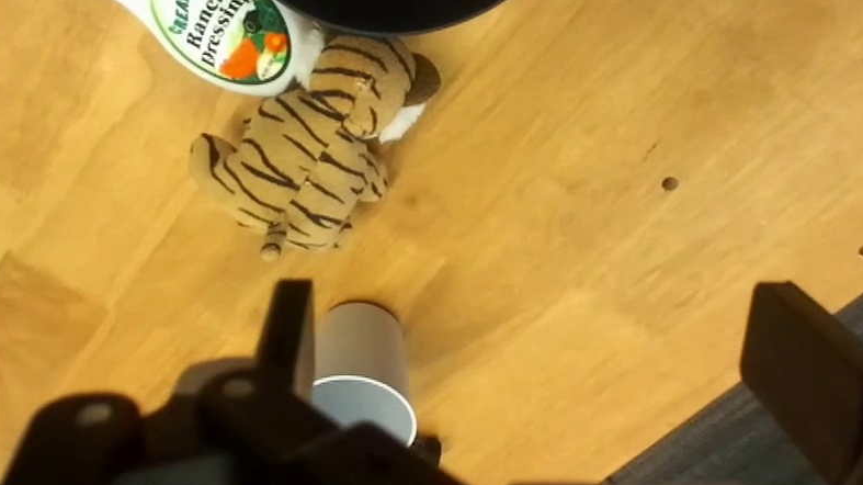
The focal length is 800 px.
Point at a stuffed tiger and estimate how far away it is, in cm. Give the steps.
Position in the image: (288, 178)
Edges: (234, 216), (435, 68)
Size in pixels = √((435 - 234)² + (216 - 68)²) = 250 px
Real size ≈ 12.5 cm
Distance = focal length · real size / size in pixels = 800 · 12.5 / 250 = 40.0 cm
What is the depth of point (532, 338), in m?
0.540
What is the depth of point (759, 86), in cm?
43.4
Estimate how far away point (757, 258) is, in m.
0.494
